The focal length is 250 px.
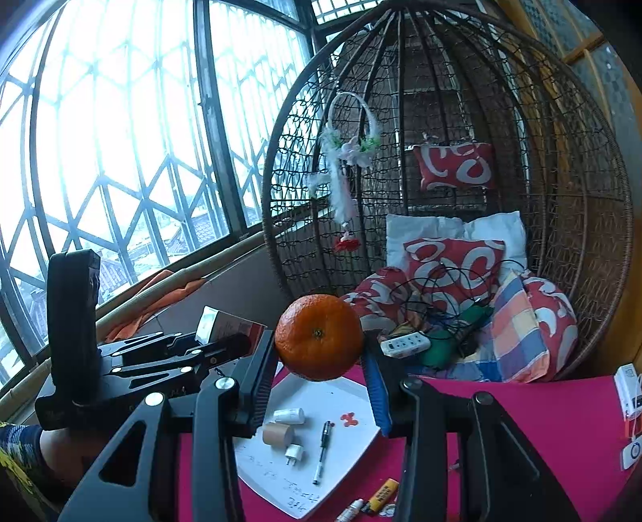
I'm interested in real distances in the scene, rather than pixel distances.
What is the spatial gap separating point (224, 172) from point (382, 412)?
0.866m

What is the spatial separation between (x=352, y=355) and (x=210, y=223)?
895mm

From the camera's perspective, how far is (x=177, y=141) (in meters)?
0.679

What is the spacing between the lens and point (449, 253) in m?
0.777

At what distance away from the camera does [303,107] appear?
0.567 metres

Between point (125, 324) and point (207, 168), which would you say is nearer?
point (125, 324)

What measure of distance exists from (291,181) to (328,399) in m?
0.583

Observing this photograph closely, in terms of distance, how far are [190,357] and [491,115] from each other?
1.068 metres

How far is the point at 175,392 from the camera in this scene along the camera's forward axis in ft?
0.336

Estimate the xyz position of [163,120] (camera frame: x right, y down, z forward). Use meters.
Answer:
(-0.542, -0.522, 0.607)

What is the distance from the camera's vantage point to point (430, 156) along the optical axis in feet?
2.519

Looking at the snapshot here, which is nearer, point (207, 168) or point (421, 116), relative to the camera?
point (421, 116)

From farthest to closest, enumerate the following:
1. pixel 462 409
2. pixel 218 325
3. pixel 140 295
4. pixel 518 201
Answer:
pixel 518 201, pixel 140 295, pixel 218 325, pixel 462 409

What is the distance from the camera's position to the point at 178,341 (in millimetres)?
174

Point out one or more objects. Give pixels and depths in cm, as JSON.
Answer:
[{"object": "orange", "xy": [319, 337], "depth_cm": 9.7}]

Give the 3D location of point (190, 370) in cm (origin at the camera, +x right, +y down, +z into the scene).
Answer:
(-7.1, 5.5, 11.5)

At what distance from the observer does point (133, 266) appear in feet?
2.002

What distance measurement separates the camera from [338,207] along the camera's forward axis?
0.645 m
